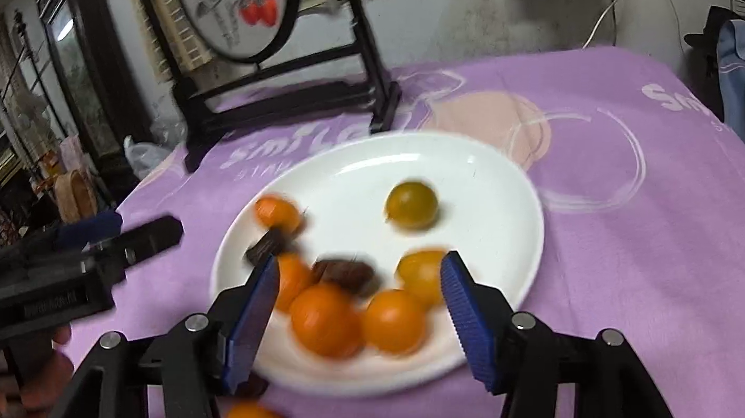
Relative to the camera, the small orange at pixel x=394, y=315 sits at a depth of 6.3 in.
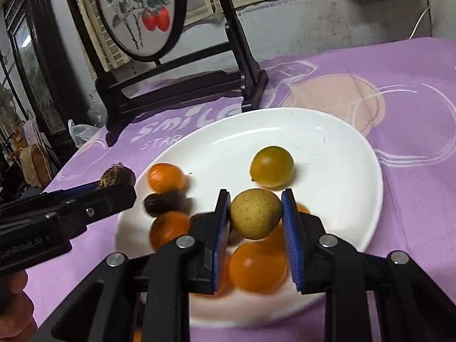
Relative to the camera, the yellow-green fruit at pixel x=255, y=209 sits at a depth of 4.1 in.
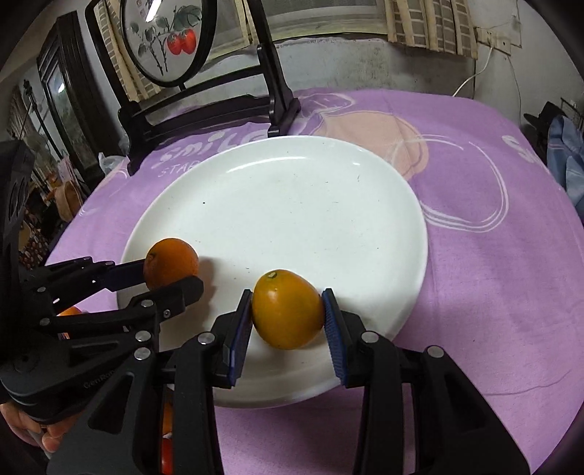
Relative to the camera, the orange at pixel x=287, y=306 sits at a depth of 3.9 in.
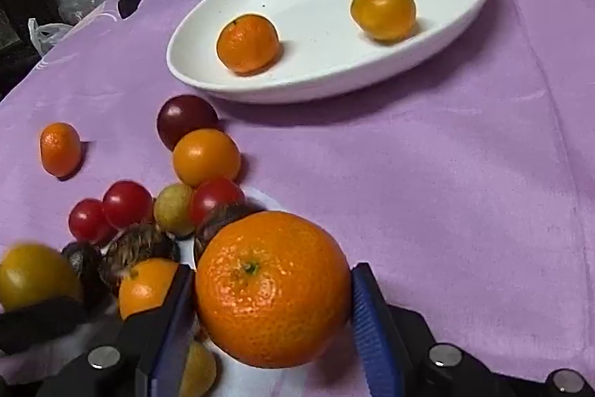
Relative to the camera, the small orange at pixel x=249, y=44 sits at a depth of 10.9 in.
